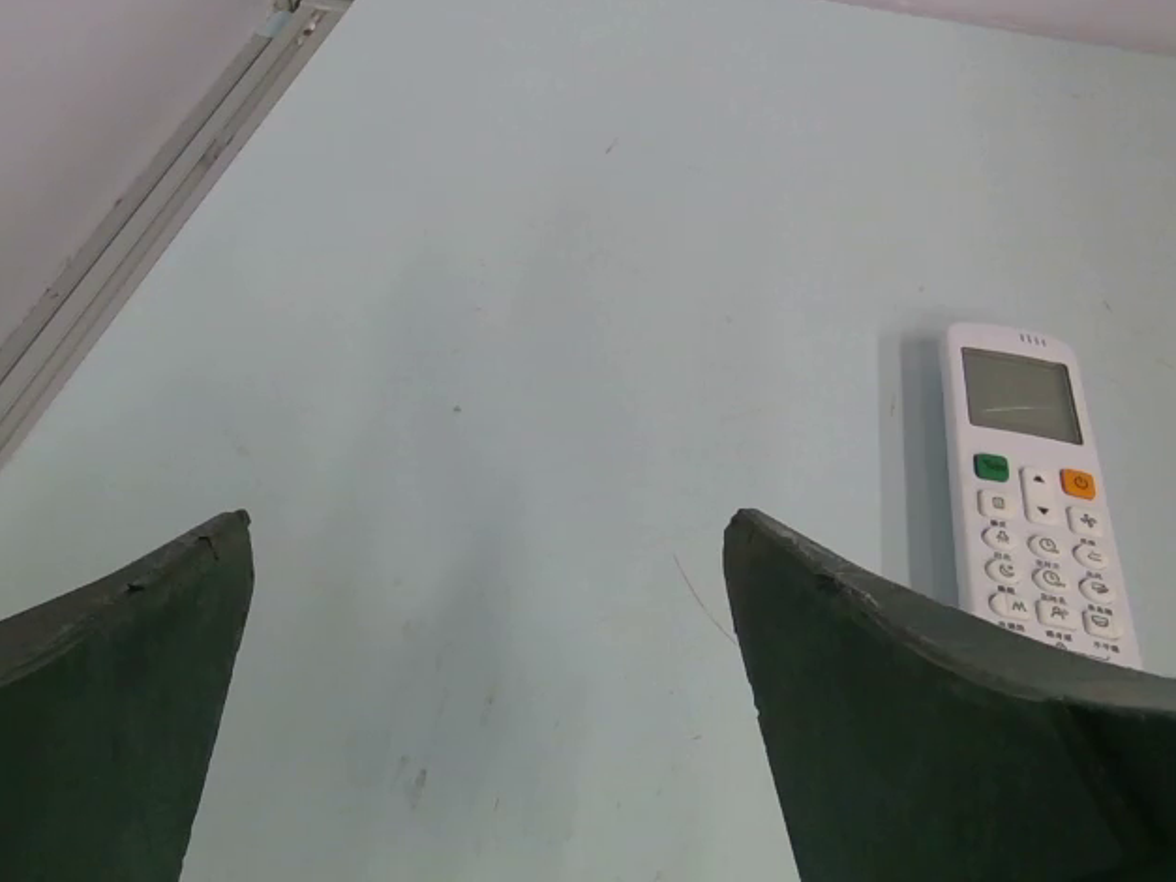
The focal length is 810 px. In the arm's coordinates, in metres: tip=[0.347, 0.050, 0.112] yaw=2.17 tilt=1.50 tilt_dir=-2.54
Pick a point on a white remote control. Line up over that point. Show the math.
White remote control: at (1040, 580)
Spot straight below the gripper: (490, 714)
Offset right in the picture ≈ 0.162 m
Offset up in the picture ≈ 0.031 m
Picture right, in the arm's axes = (cos(yaw), sin(yaw)) = (cos(2.17), sin(2.17)) = (-0.564, 0.826)
Picture up, in the arm's axes = (-sin(yaw), cos(yaw)) = (-0.826, -0.564)
Move = offset right * picture right + offset up * picture up = 0.162 * (-0.564, 0.826) + 0.031 * (-0.826, -0.564) = (-0.117, 0.116) m
Goal = tip + move = (0.347, 0.050) + (-0.117, 0.116) = (0.230, 0.166) m
Distance to move = sqrt((-0.117)^2 + 0.116^2) = 0.165 m
Already lined up (within 0.02 m)? 0.165 >= 0.02, so no
